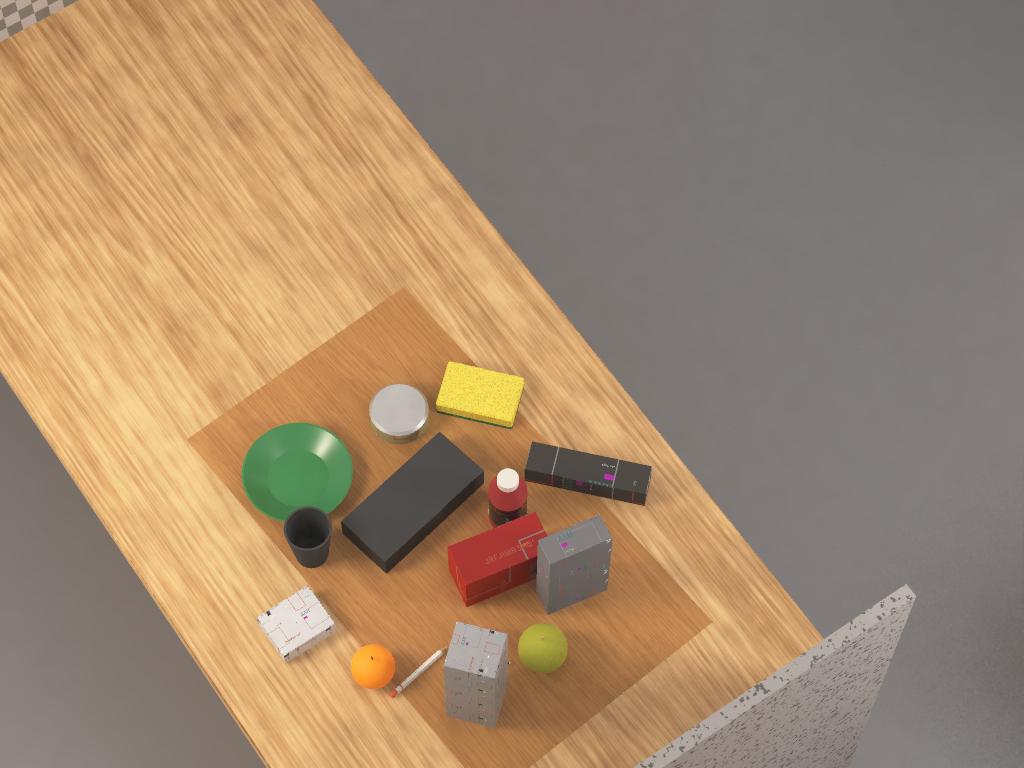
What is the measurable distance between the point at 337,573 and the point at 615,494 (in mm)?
406

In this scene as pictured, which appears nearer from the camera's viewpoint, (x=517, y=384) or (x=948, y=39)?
(x=517, y=384)

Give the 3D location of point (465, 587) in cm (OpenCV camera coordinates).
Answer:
(-6.3, 27.7, 334.7)

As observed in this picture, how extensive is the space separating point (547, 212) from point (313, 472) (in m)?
1.068

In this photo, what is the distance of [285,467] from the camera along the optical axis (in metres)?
3.500

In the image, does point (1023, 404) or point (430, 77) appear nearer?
point (1023, 404)

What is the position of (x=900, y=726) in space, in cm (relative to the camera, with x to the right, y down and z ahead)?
(62.7, 55.3, 396.7)

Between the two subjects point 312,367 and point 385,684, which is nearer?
point 385,684

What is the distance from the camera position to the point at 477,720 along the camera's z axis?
3316mm

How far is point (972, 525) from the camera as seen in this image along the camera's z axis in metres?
4.130

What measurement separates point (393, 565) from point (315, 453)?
20.9cm

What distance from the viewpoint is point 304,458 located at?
11.506ft

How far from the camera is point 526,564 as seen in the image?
3367mm

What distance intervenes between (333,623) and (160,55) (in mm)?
1008

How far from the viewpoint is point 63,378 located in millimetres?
3570

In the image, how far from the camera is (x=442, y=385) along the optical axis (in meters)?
3.535

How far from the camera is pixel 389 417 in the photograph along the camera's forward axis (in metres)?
3.503

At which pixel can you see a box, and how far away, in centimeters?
(296, 624), 336.3 centimeters
